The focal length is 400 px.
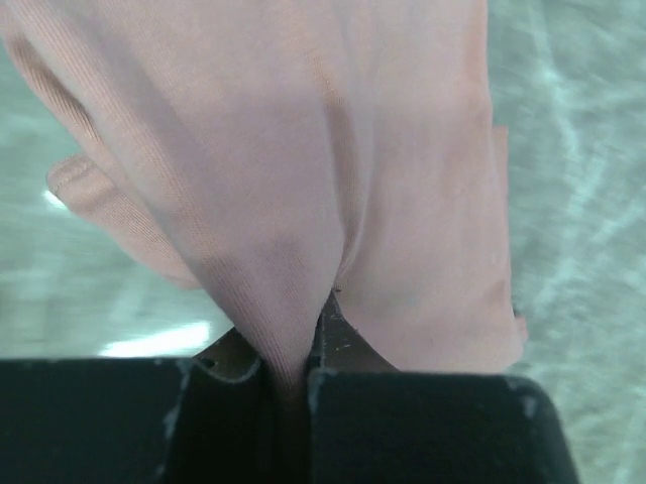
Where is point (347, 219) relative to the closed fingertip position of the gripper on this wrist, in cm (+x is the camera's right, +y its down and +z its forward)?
(1.7, -2.9, 2.1)

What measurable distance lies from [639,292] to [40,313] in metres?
0.379

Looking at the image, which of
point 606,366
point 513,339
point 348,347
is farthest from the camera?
point 606,366

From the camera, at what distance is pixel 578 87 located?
0.241 metres

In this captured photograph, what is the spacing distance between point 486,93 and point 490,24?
52 mm

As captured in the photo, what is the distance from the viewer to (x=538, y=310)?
26.3 centimetres

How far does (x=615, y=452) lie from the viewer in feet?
0.978

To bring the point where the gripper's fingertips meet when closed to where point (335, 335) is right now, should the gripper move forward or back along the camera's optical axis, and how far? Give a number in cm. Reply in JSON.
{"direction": "back", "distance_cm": 5.6}

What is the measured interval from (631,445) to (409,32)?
0.341 m

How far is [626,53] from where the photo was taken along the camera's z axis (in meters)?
0.243

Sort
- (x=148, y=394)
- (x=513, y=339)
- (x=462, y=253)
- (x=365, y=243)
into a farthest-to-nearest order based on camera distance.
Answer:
(x=513, y=339)
(x=462, y=253)
(x=365, y=243)
(x=148, y=394)

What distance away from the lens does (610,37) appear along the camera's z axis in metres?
0.239

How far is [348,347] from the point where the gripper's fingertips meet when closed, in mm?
64

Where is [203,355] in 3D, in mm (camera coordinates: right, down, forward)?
(-24, 23, 80)

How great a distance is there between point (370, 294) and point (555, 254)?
146mm

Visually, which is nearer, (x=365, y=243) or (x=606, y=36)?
(x=365, y=243)

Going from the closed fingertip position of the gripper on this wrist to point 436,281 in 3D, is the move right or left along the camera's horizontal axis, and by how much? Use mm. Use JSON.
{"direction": "right", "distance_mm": 66}

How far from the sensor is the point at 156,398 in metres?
0.032

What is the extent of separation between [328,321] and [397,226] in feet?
0.330

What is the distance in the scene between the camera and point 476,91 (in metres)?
0.202

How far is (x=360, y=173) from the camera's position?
0.172m

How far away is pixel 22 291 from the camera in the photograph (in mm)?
200

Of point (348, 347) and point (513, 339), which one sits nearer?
point (348, 347)

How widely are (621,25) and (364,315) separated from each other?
0.780 feet

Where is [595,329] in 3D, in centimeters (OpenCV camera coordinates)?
(19.2, 6.0, 27.5)

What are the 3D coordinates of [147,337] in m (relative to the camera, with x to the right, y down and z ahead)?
(-0.095, 0.051, 0.216)

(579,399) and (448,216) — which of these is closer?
(448,216)
